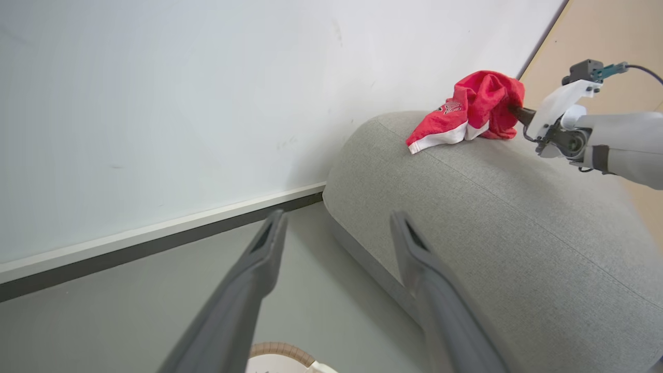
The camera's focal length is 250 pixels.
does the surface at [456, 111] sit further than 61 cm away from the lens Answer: nope
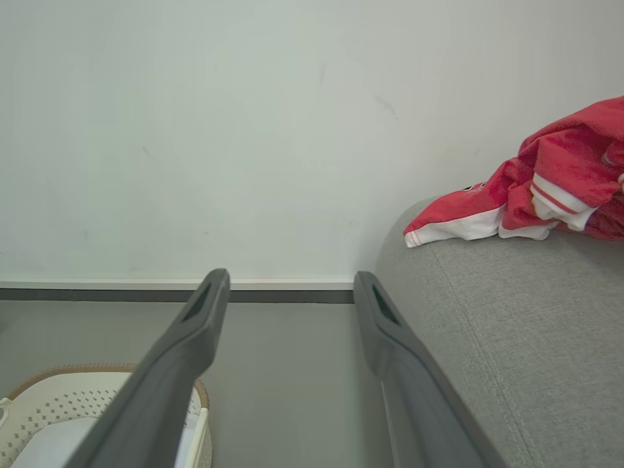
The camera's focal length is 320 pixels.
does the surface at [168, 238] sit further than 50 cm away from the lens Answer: yep
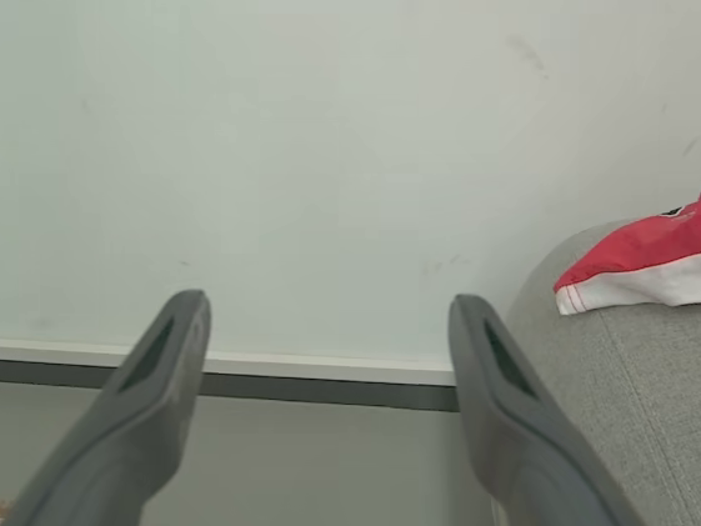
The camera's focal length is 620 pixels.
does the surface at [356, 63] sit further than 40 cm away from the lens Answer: yep
